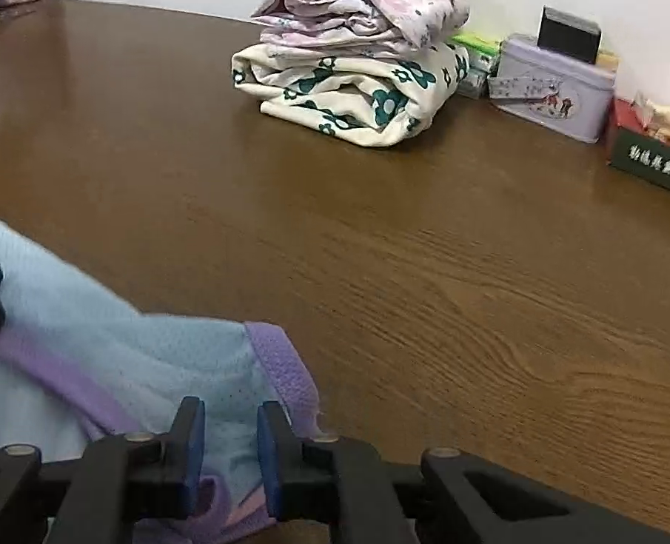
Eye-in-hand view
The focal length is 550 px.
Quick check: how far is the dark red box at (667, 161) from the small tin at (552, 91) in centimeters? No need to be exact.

11 centimetres

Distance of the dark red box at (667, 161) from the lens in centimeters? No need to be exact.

38 centimetres

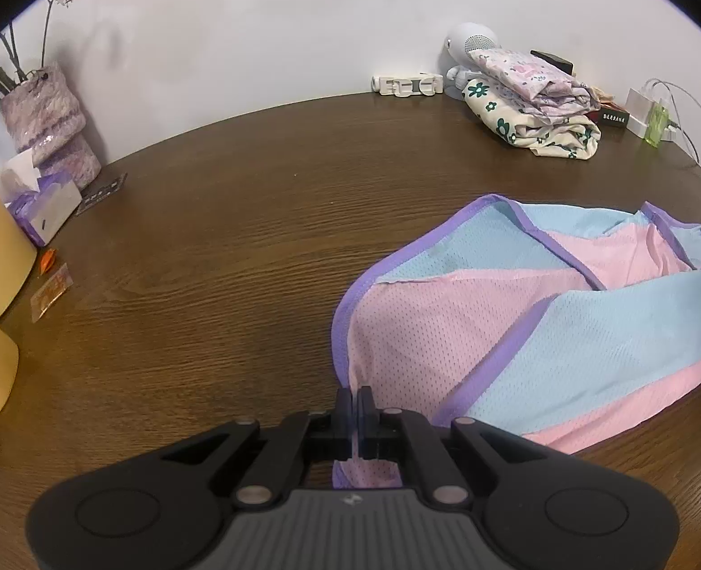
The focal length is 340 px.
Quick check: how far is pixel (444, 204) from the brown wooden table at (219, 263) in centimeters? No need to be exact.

19 centimetres

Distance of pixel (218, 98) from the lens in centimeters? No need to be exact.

45 centimetres

